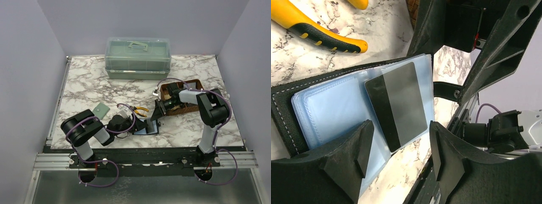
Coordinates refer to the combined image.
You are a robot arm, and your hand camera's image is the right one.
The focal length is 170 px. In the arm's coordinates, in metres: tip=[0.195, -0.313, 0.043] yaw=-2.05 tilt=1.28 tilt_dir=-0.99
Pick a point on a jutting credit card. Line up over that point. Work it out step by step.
Jutting credit card: at (398, 102)
Where the gripper would land: (382, 124)
Offset right in the picture ~ 0.008 m
Offset up in the picture ~ 0.022 m
Picture right, in the arm's axes = (cos(yaw), sin(yaw)) = (cos(-2.05), sin(-2.05)) = (-0.461, -0.887)
Picture up, in the arm's axes = (-sin(yaw), cos(yaw)) = (0.887, -0.461)
Move = offset right * picture right + offset up * picture up = 0.008 * (-0.461, -0.887) + 0.022 * (0.887, -0.461) = (0.016, -0.017) m
New position = tip + move = (0.195, -0.313) + (0.016, -0.017) = (0.211, -0.330) m
Distance to move = sqrt(0.016**2 + (-0.017)**2) = 0.023 m
Lined up to begin with (within 0.02 m)? 0.023 >= 0.02, so no
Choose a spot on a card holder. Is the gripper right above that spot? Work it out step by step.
Card holder: at (288, 123)
Where the gripper would land: (382, 124)
Offset right in the picture ~ -0.080 m
Offset up in the picture ~ 0.001 m
Picture right, in the arm's axes = (cos(yaw), sin(yaw)) = (cos(-2.05), sin(-2.05)) = (-0.461, -0.887)
Picture up, in the arm's axes = (-sin(yaw), cos(yaw)) = (0.887, -0.461)
Move = offset right * picture right + offset up * picture up = -0.080 * (-0.461, -0.887) + 0.001 * (0.887, -0.461) = (0.038, 0.070) m
New position = tip + move = (0.195, -0.313) + (0.038, 0.070) = (0.233, -0.243) m
Distance to move = sqrt(0.038**2 + 0.070**2) = 0.080 m
Lined up (within 0.02 m)? 0.080 >= 0.02, so no
